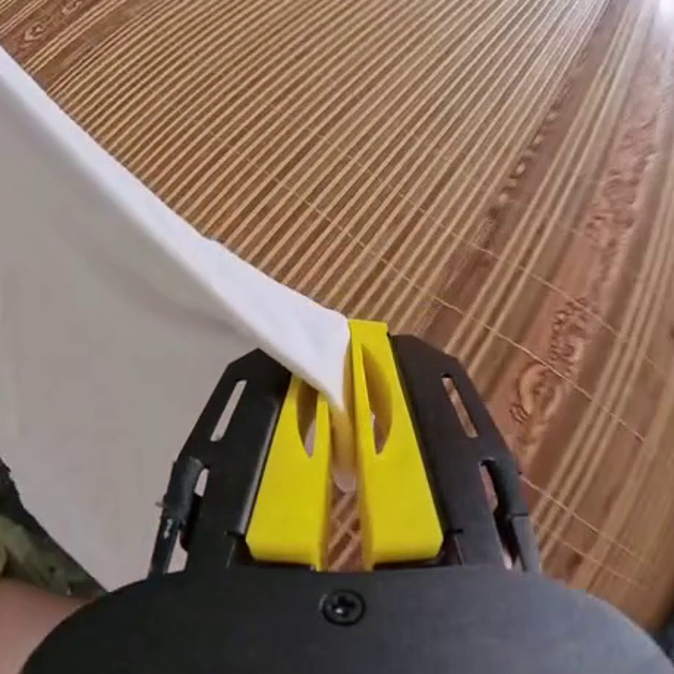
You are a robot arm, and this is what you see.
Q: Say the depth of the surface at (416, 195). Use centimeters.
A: 41.5 centimeters
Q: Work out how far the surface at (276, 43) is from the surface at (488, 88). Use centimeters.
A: 28.0 centimeters
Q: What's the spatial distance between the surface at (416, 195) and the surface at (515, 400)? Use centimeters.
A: 23.1 centimeters
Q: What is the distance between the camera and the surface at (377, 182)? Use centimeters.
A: 41.4 centimeters
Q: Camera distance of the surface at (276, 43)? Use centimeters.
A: 42.9 centimeters
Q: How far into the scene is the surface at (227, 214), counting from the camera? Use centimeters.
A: 39.8 centimeters
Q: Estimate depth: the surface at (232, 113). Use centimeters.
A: 41.2 centimeters
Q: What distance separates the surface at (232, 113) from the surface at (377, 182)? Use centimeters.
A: 18.3 centimeters
